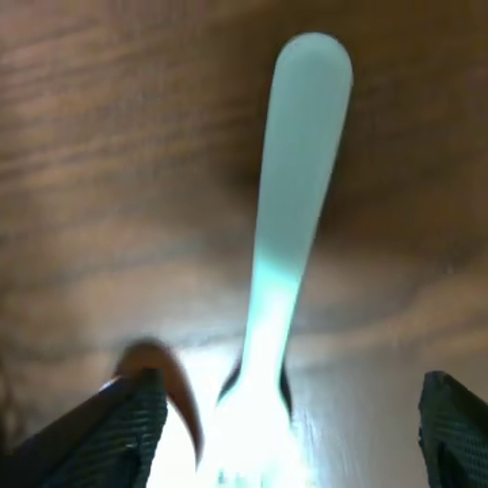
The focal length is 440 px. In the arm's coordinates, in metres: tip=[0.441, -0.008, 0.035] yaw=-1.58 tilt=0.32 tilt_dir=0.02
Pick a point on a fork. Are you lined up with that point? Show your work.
Fork: pixel (282, 244)
Going straight down, the gripper lands at: (291, 335)
Offset right in the picture ≈ -0.002 m
Offset up in the picture ≈ 0.029 m
Picture right, in the arm's axes = (cos(yaw), sin(yaw)) = (cos(-1.58), sin(-1.58)) = (-0.009, -1.000)
Picture up, in the arm's axes = (-sin(yaw), cos(yaw)) = (1.000, -0.009)
Move = offset right · picture right + offset up · picture up = -0.002 · (-0.009, -1.000) + 0.029 · (1.000, -0.009) = (0.029, 0.002) m
New position = tip + move = (0.441, -0.008) + (0.029, 0.002) = (0.470, -0.006) m
Distance to move = √(0.029² + 0.002²) = 0.029 m
Lined up (within 0.02 m)? 0.029 ≥ 0.02, so no
